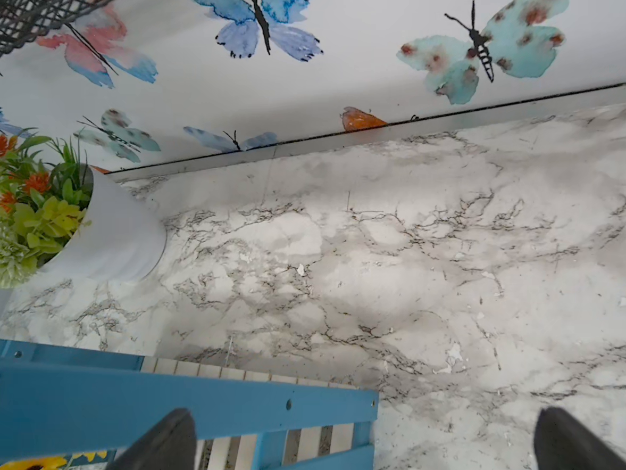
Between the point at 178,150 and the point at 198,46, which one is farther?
the point at 178,150

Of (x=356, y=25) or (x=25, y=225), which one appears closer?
(x=356, y=25)

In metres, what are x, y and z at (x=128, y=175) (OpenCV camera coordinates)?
(-0.316, -0.097, 0.666)

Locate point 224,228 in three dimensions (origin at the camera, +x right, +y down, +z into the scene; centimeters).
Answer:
(-11.1, -0.9, 48.1)

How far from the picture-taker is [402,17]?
30.6 cm

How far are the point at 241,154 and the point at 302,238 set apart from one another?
18.9 cm

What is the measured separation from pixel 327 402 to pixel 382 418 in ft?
0.306

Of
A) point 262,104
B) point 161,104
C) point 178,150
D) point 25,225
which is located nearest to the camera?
point 25,225

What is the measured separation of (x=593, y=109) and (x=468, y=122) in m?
0.111

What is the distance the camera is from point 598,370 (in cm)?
23.4

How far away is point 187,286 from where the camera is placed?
473 millimetres

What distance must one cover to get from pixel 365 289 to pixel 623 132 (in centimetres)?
26.2

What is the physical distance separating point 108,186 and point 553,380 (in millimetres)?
487

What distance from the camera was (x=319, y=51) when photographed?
359 millimetres

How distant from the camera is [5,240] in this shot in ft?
1.290

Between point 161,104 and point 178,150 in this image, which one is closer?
point 161,104

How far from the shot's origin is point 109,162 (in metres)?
0.674

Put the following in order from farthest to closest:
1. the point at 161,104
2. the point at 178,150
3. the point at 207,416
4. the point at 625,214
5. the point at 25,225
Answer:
the point at 178,150 → the point at 161,104 → the point at 25,225 → the point at 625,214 → the point at 207,416

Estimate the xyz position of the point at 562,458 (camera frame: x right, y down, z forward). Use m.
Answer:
(0.061, 0.051, 0.081)

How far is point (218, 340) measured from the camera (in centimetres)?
41.8

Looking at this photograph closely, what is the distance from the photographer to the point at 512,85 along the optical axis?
0.337 metres

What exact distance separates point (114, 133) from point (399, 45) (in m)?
0.462

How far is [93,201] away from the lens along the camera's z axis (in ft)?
1.394
